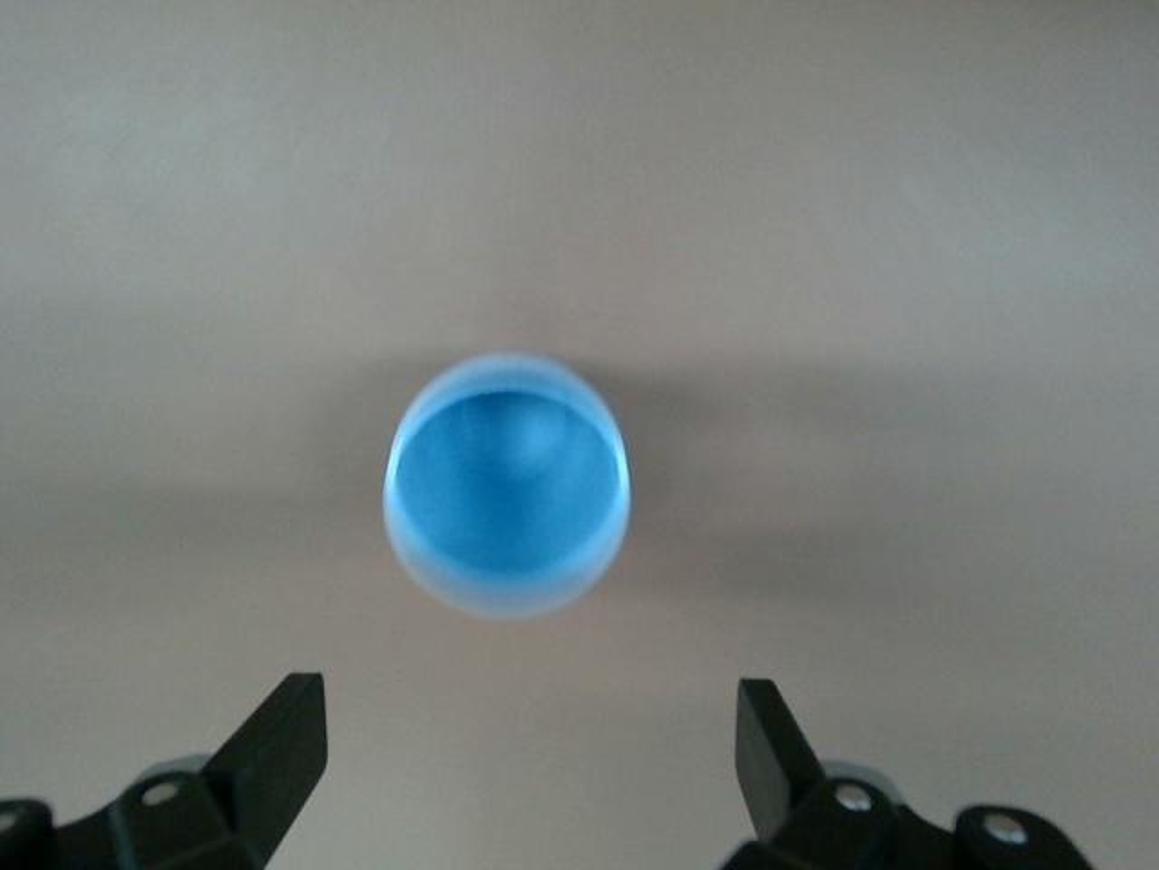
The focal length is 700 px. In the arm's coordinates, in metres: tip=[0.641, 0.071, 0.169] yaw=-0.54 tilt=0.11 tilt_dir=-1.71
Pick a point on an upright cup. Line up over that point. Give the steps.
Upright cup: at (509, 483)
Spot straight below the gripper: (541, 503)
Error right in the image: about -0.014 m
Error up in the image: about 0.007 m
Image right, in the arm's axes = (cos(yaw), sin(yaw)) = (cos(-0.54), sin(-0.54)) = (0.858, -0.514)
Image up, in the arm's axes = (-sin(yaw), cos(yaw)) = (0.514, 0.858)
Move = error right * image right + error up * image up = -0.014 * (0.858, -0.514) + 0.007 * (0.514, 0.858) = (-0.008, 0.013) m
Target = tip + move = (0.641, 0.071) + (-0.008, 0.013) = (0.633, 0.084) m
Distance to move = sqrt((-0.008)^2 + 0.013^2) = 0.015 m
Already lined up (within 0.02 m)? 0.015 < 0.02, so yes
